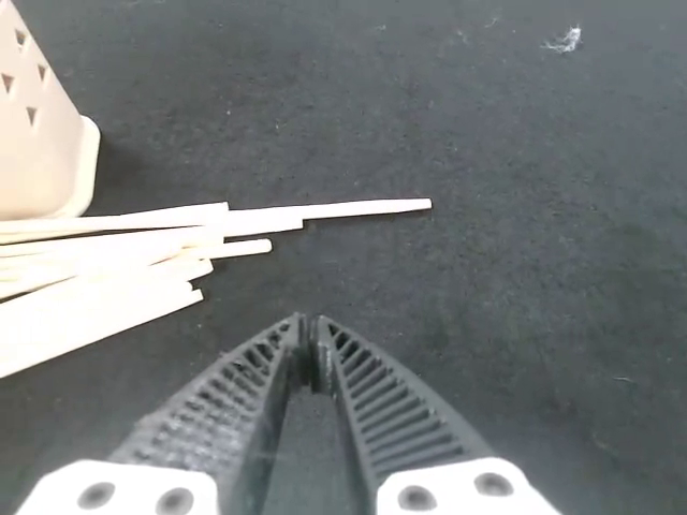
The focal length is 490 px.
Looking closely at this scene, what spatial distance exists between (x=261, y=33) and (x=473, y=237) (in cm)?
16.5

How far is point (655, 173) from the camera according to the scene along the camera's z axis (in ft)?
0.706

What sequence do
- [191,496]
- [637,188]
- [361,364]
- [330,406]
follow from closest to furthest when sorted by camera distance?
[191,496], [361,364], [330,406], [637,188]

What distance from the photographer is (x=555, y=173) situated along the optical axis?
218mm

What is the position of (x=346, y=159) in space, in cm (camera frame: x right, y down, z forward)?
(0.4, -4.2, 22.6)

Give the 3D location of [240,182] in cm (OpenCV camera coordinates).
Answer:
(-4.4, -3.1, 22.2)

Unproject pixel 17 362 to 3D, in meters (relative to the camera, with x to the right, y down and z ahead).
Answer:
(-0.120, 0.042, 0.184)

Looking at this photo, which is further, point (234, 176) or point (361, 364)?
point (234, 176)

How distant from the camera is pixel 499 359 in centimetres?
18.0

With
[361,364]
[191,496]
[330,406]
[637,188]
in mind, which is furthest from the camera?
[637,188]

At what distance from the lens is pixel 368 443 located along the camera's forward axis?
9.1cm

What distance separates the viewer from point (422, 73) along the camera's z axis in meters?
0.250

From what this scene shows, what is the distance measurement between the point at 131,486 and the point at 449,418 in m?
0.057

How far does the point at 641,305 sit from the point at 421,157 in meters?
0.107

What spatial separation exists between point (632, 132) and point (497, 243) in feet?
0.296

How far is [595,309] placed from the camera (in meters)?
0.188

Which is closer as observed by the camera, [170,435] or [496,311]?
[170,435]

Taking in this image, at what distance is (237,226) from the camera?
209 millimetres

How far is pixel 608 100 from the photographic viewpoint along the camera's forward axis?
0.776 ft

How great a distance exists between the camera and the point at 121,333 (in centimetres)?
19.0

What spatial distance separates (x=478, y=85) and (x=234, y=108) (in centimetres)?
12.2
